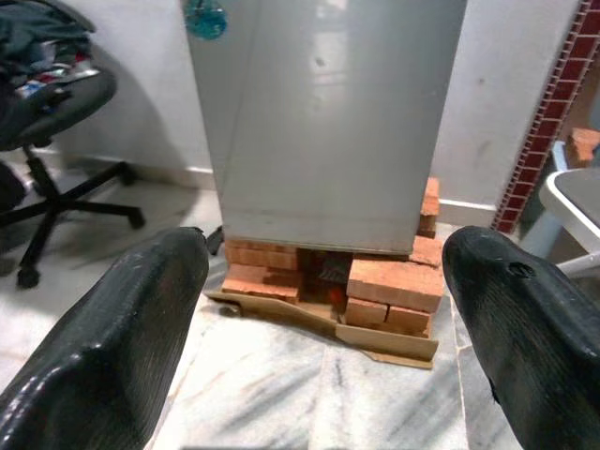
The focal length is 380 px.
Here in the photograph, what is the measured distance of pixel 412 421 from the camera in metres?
0.802

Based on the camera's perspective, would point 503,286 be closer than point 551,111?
Yes

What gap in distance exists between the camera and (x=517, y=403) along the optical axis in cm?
7.1

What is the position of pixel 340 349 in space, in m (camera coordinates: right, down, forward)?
(0.090, 0.305, 0.934)

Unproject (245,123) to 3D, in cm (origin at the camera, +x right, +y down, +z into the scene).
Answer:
(-11.7, -20.2, 75.5)

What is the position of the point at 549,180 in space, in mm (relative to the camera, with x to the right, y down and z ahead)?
(493, -90, 759)

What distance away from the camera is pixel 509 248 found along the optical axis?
0.266 ft

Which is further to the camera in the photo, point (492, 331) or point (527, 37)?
point (527, 37)

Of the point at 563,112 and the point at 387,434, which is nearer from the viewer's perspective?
the point at 387,434

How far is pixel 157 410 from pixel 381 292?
0.821 metres

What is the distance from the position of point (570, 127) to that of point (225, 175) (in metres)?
0.895

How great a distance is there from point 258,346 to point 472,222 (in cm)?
78.4

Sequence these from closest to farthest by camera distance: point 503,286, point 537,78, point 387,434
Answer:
point 503,286 → point 387,434 → point 537,78

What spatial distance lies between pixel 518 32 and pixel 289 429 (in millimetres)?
1050

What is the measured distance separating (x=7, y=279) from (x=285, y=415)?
93.8 centimetres

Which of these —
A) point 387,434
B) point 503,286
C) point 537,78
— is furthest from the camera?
point 537,78

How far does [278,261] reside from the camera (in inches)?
40.57

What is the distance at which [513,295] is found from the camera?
0.072 meters

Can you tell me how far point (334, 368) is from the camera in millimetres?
893

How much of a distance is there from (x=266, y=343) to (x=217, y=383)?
0.148 metres

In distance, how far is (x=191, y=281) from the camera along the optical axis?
89 millimetres

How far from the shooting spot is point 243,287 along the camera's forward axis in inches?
39.66

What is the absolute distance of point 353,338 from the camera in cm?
91.8
